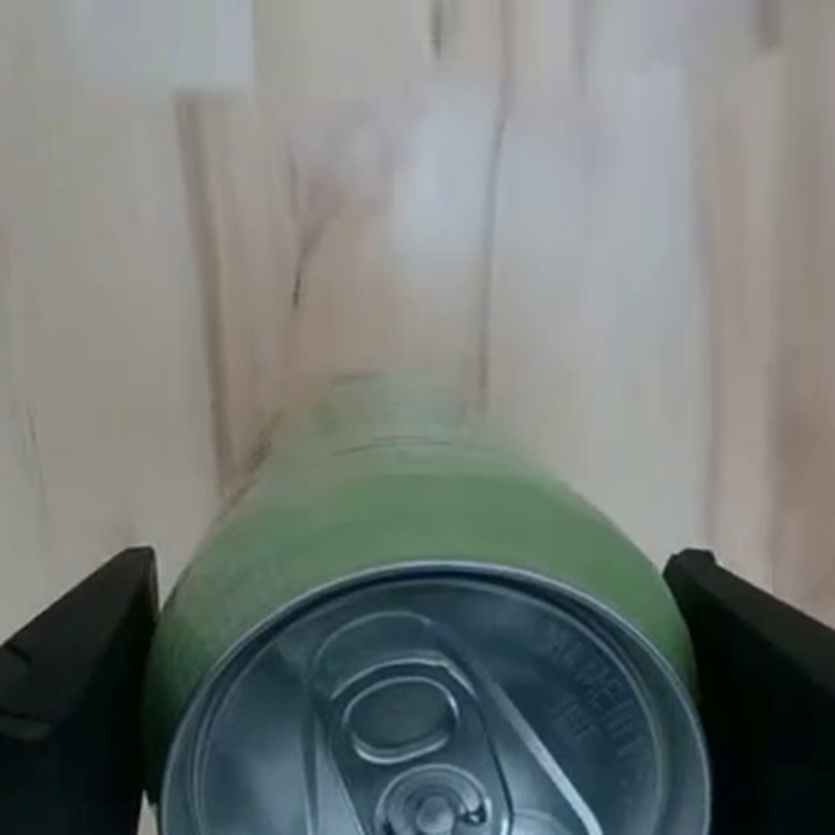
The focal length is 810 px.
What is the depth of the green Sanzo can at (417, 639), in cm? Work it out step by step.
Real span ≈ 5.5 cm
Edge pixels: (156, 639), (688, 639)
Span in pixels = 688 − 156 = 532 px
Distance from the camera = focal length × real span / span in pixels = 810 × 5.5 / 532 = 8.4 cm
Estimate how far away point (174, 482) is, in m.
0.204
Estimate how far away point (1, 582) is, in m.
0.205
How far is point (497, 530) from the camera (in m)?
0.086
